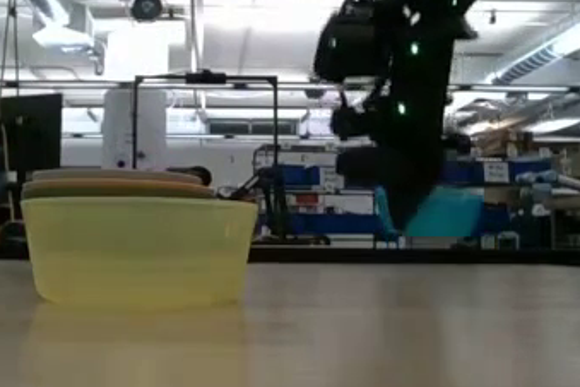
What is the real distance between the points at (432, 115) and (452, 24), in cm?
8.6
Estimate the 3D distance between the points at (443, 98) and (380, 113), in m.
0.061
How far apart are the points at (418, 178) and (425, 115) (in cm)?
6.3
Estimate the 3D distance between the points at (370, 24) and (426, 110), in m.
0.109
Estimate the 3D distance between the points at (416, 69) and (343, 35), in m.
0.085
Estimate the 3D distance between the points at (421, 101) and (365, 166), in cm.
8.9
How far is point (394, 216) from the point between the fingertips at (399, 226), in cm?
1.6
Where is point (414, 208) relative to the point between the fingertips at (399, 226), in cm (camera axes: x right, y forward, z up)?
0.9, -2.3, 2.2
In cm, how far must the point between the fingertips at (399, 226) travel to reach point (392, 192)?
4.5
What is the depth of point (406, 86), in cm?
54.2
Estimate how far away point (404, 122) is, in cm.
55.1
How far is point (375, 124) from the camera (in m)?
0.574
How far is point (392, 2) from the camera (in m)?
0.530
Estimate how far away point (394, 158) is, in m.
0.515
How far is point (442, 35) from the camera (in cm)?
52.0
